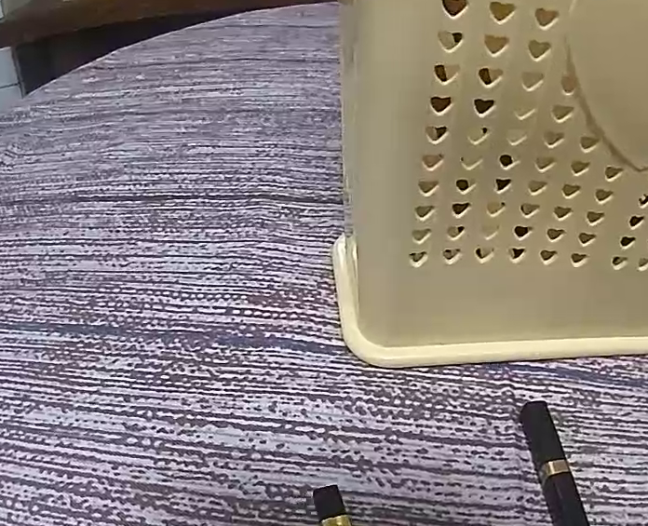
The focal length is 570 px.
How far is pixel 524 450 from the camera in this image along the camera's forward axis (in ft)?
0.455

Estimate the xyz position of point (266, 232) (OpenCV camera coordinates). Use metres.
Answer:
(-0.021, -0.012, 0.210)

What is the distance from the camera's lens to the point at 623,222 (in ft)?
0.433

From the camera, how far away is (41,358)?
0.542ft

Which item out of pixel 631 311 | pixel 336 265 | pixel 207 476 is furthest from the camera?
pixel 336 265

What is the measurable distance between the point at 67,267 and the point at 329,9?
1.156 ft

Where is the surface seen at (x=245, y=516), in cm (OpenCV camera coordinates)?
(-1.9, 5.9, 12.5)

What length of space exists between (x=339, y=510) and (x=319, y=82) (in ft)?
0.844

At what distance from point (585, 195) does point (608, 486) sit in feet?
0.249

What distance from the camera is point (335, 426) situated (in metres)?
0.145

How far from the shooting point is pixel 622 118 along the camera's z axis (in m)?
0.111

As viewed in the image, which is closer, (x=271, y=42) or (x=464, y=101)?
(x=464, y=101)

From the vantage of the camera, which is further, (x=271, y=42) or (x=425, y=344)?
(x=271, y=42)

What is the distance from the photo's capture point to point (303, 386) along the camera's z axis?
15.5 cm

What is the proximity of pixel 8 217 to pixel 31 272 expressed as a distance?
0.164ft

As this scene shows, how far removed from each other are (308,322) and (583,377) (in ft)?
0.282

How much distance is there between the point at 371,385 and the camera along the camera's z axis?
0.508ft

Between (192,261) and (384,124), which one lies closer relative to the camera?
(384,124)

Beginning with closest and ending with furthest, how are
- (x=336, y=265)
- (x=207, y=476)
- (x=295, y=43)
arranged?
(x=207, y=476) → (x=336, y=265) → (x=295, y=43)

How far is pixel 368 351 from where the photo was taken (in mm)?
160

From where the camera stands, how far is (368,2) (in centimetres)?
9.9

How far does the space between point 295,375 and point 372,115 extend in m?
0.077

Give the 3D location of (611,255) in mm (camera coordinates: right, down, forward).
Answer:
(76, -5, 140)
